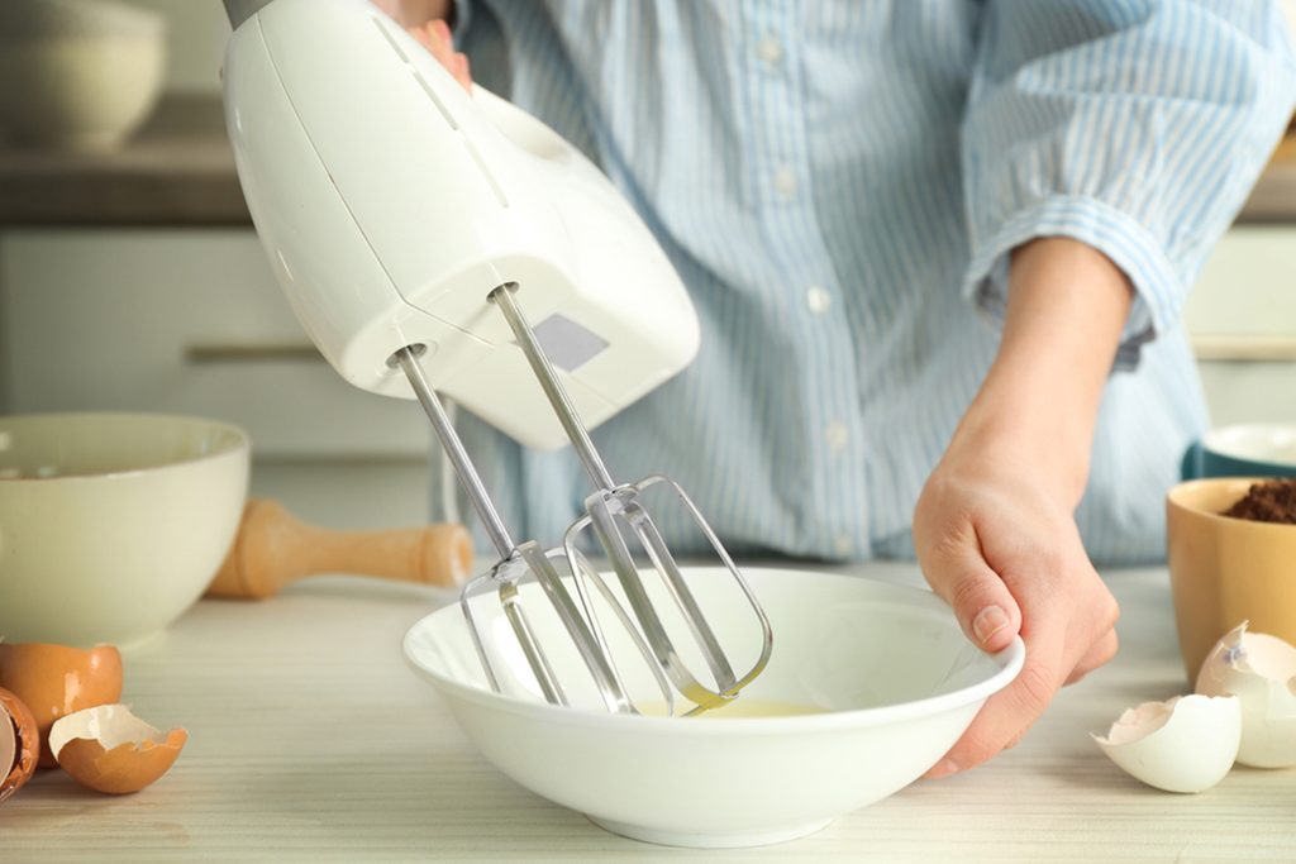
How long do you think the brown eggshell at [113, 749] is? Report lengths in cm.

4.4

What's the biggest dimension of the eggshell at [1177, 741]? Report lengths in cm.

4.6

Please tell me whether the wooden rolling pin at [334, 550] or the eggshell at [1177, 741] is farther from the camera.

wooden rolling pin

